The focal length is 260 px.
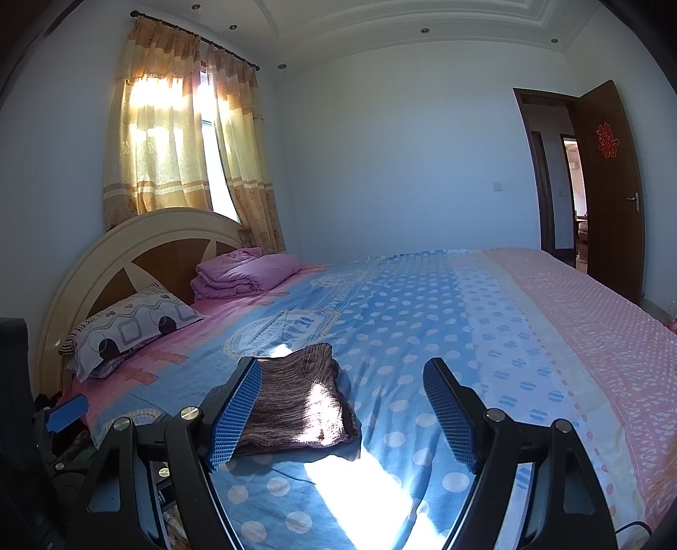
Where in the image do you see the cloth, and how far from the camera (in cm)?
[296,402], 36.6 cm

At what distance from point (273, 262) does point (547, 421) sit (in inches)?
54.79

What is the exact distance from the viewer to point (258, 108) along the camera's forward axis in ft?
6.108

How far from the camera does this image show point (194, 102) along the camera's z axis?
1.175 m

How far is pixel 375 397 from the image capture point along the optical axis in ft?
1.312

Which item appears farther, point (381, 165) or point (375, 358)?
point (381, 165)

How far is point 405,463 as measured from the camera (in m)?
0.258

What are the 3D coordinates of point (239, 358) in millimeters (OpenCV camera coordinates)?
(-251, 166, 591)

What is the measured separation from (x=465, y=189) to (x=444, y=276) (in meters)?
1.580

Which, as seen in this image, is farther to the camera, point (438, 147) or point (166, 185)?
point (438, 147)

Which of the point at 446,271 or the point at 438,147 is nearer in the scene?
the point at 446,271

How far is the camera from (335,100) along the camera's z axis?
84.77 inches

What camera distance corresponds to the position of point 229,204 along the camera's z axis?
158.7 centimetres

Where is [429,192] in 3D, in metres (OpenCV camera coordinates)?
(0.816, -0.915, 2.196)

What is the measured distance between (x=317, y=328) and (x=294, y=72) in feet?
9.872

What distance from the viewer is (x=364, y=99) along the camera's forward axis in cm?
208.0

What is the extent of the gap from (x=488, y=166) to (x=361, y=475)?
256.2 cm

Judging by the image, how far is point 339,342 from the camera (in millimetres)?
621
